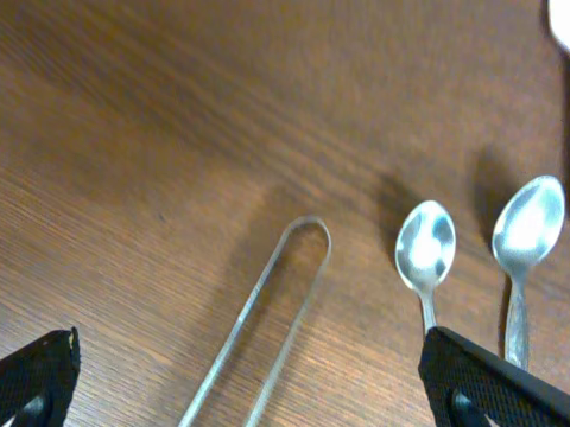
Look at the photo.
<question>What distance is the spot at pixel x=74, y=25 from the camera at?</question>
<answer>204 mm from the camera.</answer>
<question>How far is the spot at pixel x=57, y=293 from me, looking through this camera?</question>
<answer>Around 179 mm.</answer>
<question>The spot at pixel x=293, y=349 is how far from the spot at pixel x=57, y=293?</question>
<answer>About 118 mm apart.</answer>
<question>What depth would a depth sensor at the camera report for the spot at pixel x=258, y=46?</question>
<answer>I'd estimate 207 mm.</answer>
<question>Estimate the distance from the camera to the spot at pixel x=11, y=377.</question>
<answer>About 67 mm from the camera.</answer>
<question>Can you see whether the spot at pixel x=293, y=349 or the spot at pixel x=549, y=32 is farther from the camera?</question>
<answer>The farther one is the spot at pixel x=549, y=32.</answer>
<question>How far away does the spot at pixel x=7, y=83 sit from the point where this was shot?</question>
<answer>Looks like 196 mm.</answer>
